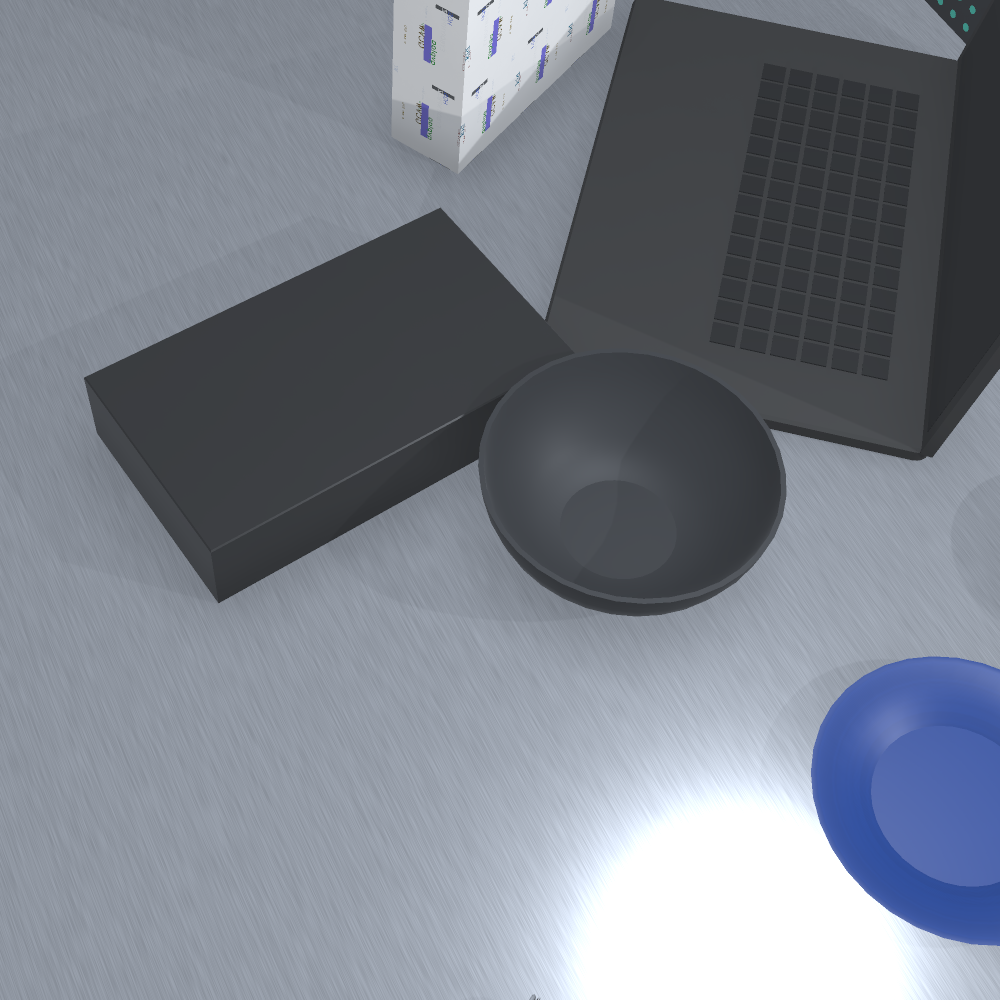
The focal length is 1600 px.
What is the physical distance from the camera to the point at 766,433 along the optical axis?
884mm

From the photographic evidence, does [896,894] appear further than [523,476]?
No

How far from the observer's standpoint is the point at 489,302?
0.935 m

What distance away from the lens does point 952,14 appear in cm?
163.6

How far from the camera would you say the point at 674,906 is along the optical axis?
796 mm

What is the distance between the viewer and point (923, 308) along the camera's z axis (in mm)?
1013

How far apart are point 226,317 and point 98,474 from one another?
0.116m

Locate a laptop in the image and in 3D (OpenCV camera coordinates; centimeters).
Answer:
(797,222), at (19.5, -18.2, 104.5)

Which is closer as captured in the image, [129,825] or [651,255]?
[129,825]

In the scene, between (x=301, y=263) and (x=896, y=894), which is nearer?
(x=896, y=894)

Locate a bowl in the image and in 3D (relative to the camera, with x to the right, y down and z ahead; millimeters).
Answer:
[631, 481], at (77, -11, 932)

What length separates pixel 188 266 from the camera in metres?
1.005

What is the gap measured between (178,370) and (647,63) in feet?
1.425

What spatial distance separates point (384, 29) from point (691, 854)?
638 mm

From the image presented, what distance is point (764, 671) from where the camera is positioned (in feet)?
2.864

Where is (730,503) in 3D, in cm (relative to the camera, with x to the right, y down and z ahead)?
(13.1, 0.2, 90.7)

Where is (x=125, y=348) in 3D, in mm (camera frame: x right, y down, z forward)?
(-227, -92, 966)

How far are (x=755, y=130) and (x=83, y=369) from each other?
478 millimetres

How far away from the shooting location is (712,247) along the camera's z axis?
1.029 meters
